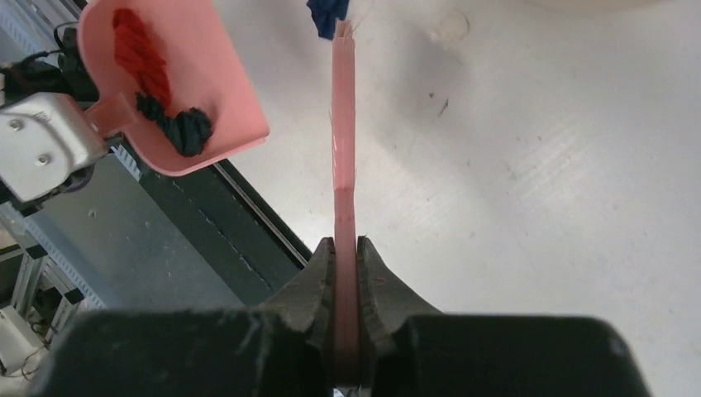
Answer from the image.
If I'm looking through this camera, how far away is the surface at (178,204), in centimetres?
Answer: Approx. 51.8 cm
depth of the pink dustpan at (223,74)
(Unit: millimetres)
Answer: Approx. 267 mm
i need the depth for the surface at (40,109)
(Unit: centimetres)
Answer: Approx. 18.2 cm
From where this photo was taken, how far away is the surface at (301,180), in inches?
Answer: Approx. 16.4 in
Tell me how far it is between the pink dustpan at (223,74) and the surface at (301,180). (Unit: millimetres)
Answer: Approx. 171 mm
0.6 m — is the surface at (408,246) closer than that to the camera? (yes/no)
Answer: Yes
